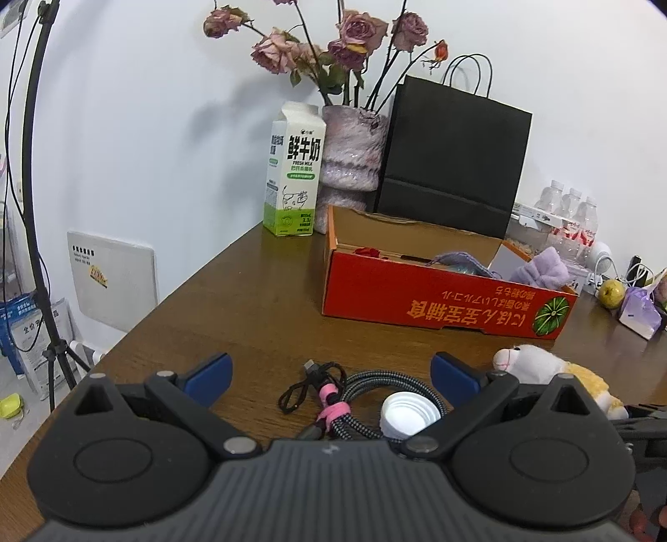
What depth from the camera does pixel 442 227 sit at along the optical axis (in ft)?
1.648

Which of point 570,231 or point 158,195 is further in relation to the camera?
point 158,195

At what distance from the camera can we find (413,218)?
54.4 centimetres

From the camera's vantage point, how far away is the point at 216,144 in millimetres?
637

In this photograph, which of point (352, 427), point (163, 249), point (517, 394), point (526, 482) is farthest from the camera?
point (163, 249)

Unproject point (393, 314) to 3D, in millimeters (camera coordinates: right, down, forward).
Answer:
(63, 37, 313)

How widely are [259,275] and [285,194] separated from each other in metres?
0.181

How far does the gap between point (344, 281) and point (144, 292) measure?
76.9 cm

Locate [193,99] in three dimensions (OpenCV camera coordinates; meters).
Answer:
(-0.329, -0.425, 0.596)

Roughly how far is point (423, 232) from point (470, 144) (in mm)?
187

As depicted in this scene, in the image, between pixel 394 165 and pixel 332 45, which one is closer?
pixel 332 45

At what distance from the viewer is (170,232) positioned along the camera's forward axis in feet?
2.420

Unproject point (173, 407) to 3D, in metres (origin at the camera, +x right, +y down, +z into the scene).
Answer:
(-0.043, 0.035, 0.071)

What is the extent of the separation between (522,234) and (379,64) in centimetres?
45.2

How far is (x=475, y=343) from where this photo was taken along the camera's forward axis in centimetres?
31.1

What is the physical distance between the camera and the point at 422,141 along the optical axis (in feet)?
1.619

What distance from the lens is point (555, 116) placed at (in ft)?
1.661

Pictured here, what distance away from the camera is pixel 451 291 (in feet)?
0.985

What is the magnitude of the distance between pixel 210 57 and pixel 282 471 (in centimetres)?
79.5

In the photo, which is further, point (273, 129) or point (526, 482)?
point (273, 129)

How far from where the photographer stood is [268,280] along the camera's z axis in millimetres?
371

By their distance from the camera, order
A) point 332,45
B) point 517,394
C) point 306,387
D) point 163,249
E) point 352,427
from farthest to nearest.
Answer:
1. point 163,249
2. point 332,45
3. point 306,387
4. point 352,427
5. point 517,394

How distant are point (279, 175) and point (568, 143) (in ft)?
2.180
